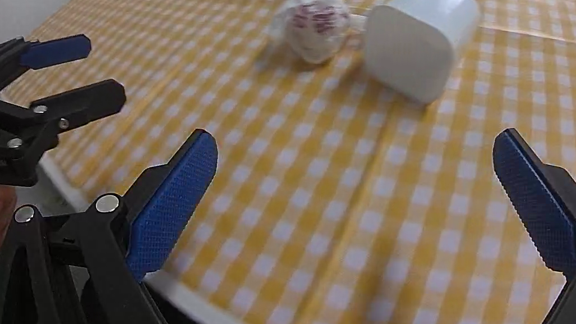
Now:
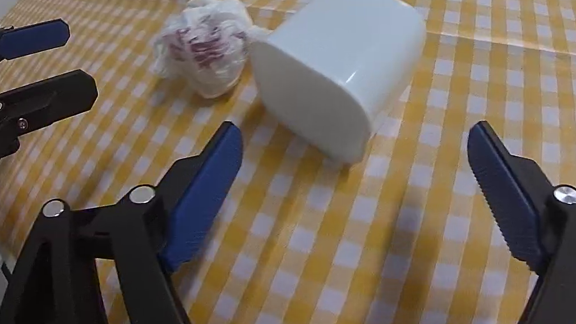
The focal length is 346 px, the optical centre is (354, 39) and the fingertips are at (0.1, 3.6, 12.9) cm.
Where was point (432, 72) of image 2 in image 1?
[478, 51]
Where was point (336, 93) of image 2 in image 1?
[432, 37]
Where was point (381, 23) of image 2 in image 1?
[454, 5]
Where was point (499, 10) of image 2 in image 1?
[524, 14]
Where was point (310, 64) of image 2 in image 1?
[416, 19]
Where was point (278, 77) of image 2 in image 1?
[385, 37]
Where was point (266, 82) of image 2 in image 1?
[371, 44]
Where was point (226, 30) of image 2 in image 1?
[337, 9]
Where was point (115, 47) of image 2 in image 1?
[208, 30]
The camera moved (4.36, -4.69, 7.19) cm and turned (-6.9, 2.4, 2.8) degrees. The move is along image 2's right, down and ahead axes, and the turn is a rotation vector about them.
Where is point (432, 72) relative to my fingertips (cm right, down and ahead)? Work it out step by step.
Same point in image 1: (478, 51)
Lens distortion: small
With the camera's turn undone = (478, 51) rotated by (6.9, -2.4, -2.8) degrees = (462, 4)
Shift in y = 4 - 72 = -68 px
Pixels from centre = 4 - 39 = -35 px
Depth = (focal length * move down - pixels from centre * move ahead) / shift = (346 * (-4.69) - (-35) * 7.19) / (-68) = (-1622.74 - (-251.65)) / (-68) = -1371.09 / (-68) = 20.2 cm
Right of the camera = (x - centre x) * depth / focal length = (432 - 354) * 20.2 / 346 = 4.6 cm
Down from the camera = (y - centre y) * depth / focal length = (72 - 39) * 20.2 / 346 = 1.9 cm
Offset = (right, down, depth) - fingertips = (4.6, 1.9, 20.2) - (0.1, 3.6, 12.9) = (4.5, -1.7, 7.3) cm
If I closed now, would that point be between the fingertips? no
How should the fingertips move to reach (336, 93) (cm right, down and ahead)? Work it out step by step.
Same point in image 1: (432, 37)
Lens distortion: small
With the camera's turn undone = (432, 37) rotated by (6.9, -2.4, -2.8) degrees = (416, -8)
Shift in y = -8 - 93 = -101 px
Pixels from centre = -8 - 39 = -47 px
Depth = (focal length * move down - pixels from centre * move ahead) / shift = (346 * (-4.69) - (-47) * 7.19) / (-101) = (-1622.74 - (-337.93)) / (-101) = -1284.81 / (-101) = 12.7 cm
Right of the camera = (x - centre x) * depth / focal length = (336 - 354) * 12.7 / 346 = -0.7 cm
Down from the camera = (y - centre y) * depth / focal length = (93 - 39) * 12.7 / 346 = 2.0 cm
Offset = (right, down, depth) - fingertips = (-0.7, 2.0, 12.7) - (0.1, 3.6, 12.9) = (-0.8, -1.6, -0.2) cm
If I closed now, would that point be between the fingertips? maybe
